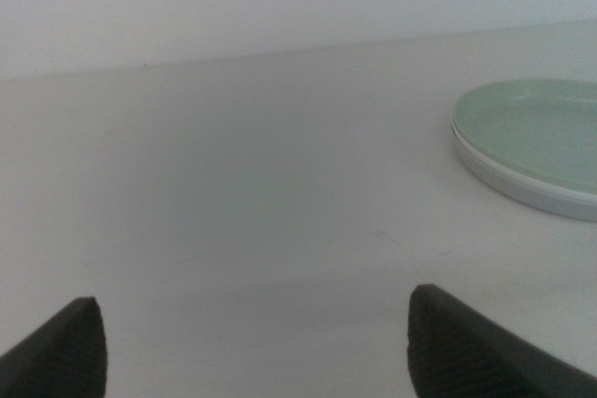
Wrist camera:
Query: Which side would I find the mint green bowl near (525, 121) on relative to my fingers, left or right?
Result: Right, no doubt.
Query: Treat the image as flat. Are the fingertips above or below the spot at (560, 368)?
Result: In the image, the fingertips are above the spot at (560, 368).
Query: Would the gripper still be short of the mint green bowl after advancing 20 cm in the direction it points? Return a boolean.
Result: true
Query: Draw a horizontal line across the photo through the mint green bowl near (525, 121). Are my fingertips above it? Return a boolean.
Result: False.
